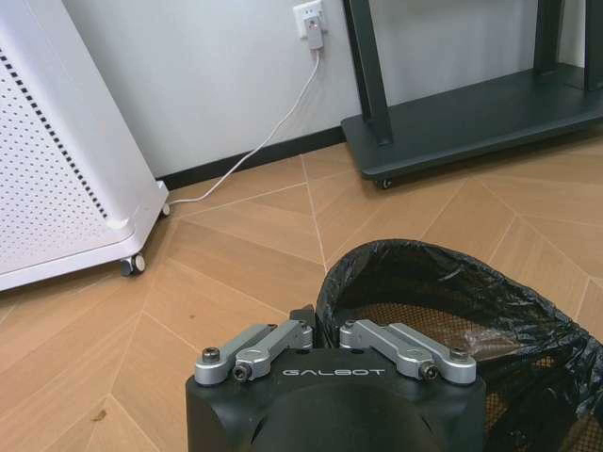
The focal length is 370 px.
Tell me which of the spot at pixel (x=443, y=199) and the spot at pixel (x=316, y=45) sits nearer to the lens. spot at pixel (x=443, y=199)
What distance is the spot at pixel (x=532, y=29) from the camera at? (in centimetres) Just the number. 113.3
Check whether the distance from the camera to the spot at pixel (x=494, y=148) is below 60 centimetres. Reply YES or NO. NO
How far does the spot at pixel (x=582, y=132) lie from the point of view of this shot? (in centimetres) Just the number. 92.1
